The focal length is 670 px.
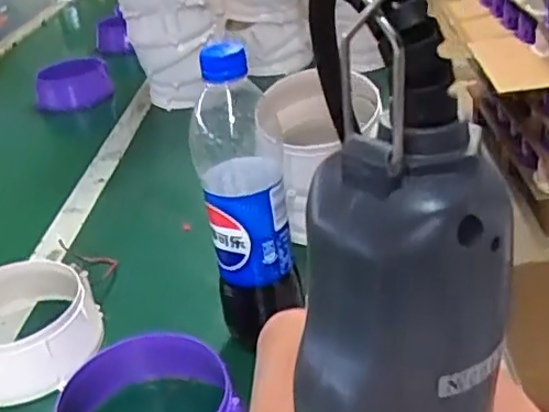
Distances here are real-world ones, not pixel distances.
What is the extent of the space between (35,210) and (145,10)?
487 mm

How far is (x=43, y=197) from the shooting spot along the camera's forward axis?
1.210 meters

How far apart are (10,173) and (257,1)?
545 millimetres

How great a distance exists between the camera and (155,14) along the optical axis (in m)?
0.912

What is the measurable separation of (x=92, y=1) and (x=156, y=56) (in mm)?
1659

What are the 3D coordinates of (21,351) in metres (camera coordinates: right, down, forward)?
(-0.188, 0.108, 0.493)

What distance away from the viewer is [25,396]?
0.506m

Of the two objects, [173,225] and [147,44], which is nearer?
[173,225]

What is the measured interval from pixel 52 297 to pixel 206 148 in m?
0.256

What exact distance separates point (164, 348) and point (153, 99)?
62.4 centimetres

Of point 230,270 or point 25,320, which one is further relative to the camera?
point 25,320

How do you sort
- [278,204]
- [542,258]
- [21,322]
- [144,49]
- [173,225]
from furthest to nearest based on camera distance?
[144,49]
[542,258]
[173,225]
[21,322]
[278,204]

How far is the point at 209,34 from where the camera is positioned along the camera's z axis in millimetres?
979

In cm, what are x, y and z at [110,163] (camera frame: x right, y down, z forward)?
(-21.7, -5.7, 87.5)

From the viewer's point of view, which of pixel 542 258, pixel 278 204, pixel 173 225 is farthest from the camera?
pixel 542 258

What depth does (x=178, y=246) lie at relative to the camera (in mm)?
675

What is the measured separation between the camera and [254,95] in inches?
18.20

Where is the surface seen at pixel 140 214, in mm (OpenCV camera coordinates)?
(-152, 10, 753)

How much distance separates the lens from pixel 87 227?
2.339 ft

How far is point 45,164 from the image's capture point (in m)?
1.180

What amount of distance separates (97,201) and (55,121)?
0.365 meters

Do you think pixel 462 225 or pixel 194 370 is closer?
pixel 462 225

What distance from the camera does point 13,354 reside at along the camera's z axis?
49.2cm
